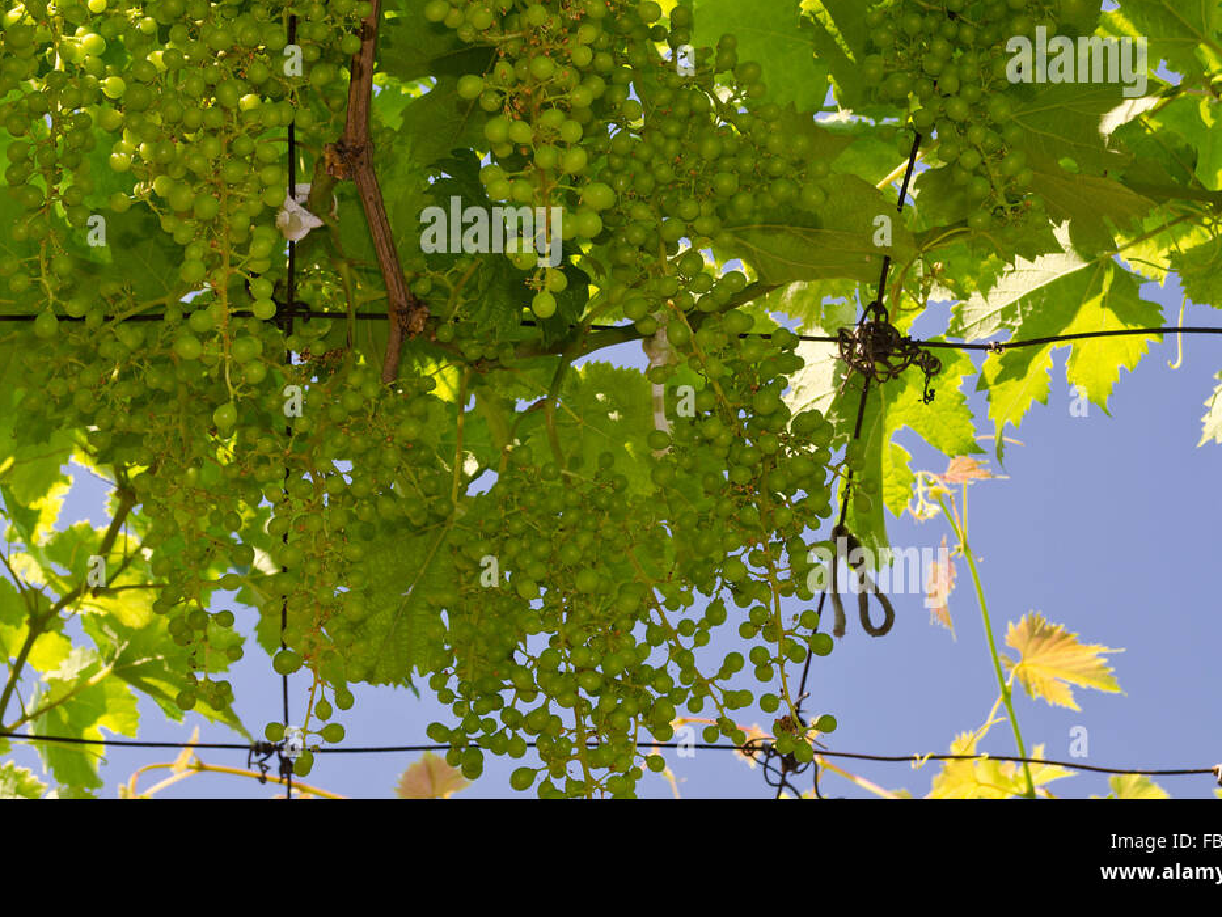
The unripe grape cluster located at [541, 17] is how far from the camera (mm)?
Looks like 550 millimeters.
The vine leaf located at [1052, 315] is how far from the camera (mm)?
Looks like 911 millimeters.
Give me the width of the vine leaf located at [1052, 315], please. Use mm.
It's about 97 millimeters across.
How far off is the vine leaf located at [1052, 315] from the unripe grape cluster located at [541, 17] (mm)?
474 millimeters
